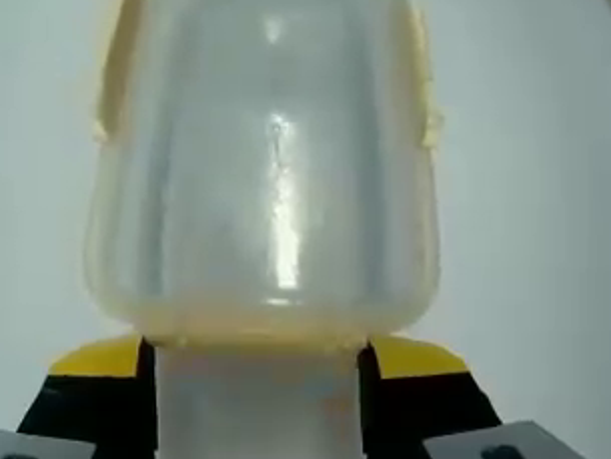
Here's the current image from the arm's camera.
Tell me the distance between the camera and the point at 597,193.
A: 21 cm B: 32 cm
A
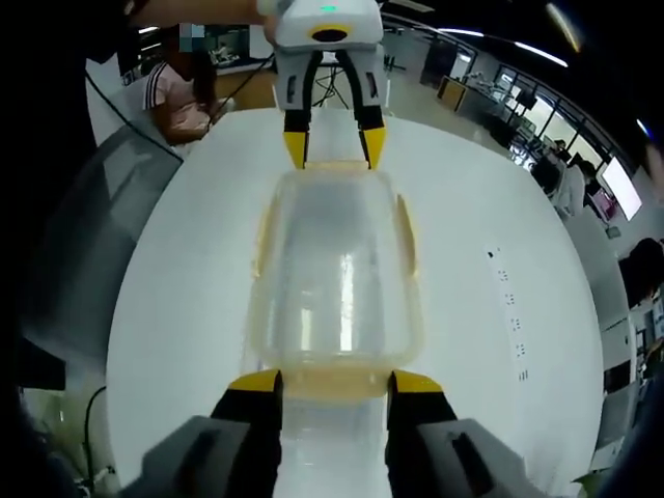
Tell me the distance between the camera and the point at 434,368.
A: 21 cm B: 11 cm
A
